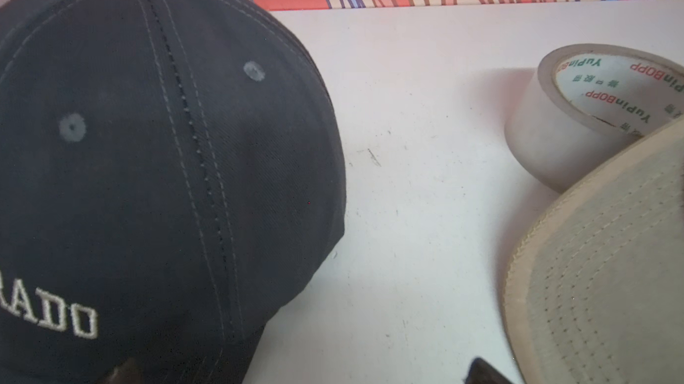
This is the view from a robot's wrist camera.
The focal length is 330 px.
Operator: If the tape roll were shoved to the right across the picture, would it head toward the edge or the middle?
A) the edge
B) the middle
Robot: A
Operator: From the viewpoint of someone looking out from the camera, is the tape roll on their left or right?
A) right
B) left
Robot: A
